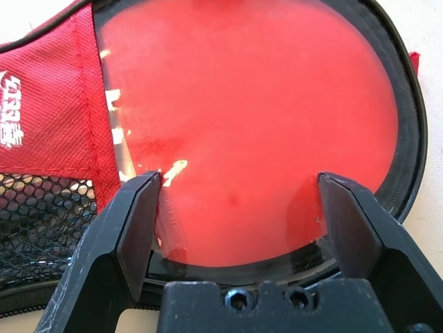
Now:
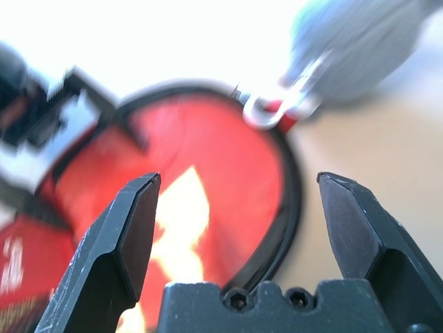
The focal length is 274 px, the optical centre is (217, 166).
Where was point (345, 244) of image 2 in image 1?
on the gripper
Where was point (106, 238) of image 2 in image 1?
on the gripper
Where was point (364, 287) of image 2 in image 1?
on the gripper
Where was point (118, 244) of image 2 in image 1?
on the gripper
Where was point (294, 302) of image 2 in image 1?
on the gripper
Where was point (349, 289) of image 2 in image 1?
on the gripper
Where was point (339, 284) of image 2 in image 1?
on the gripper
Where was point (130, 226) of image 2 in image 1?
on the gripper
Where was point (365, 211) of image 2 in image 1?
on the gripper
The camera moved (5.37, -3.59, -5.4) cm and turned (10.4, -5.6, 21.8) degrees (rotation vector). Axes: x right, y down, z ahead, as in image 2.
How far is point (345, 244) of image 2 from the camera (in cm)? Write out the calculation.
In image 1: it moves with the camera, so can't triangulate
Estimated depth ~ 9.8 cm
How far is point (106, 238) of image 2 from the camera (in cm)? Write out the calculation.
In image 1: it moves with the camera, so can't triangulate
Estimated depth ~ 7.5 cm
